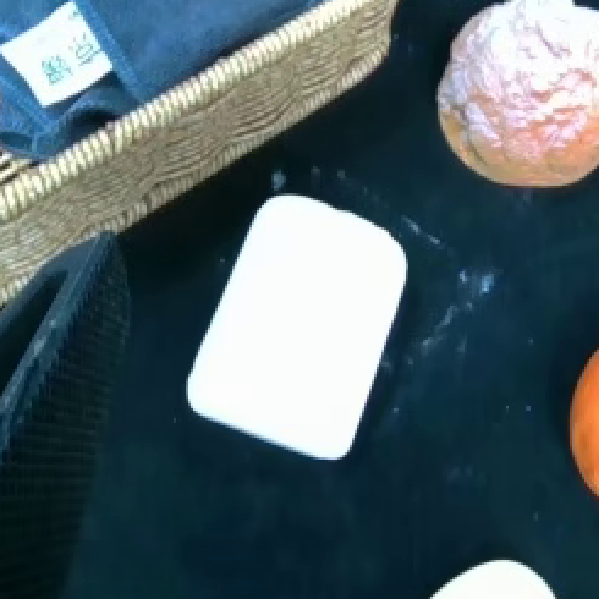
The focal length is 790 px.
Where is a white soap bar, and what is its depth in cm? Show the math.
Location: (311, 297)
Endpoints: (261, 436), (342, 213)
Apparent size = sqrt((342 - 261)^2 + (436 - 213)^2) = 237 px
Actual size ≈ 8.4 cm
Depth = focal length * actual size / apparent size = 790 * 8.4 / 237 = 28.0 cm
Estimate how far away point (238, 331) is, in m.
0.269
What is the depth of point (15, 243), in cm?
24.8
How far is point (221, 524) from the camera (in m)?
0.269
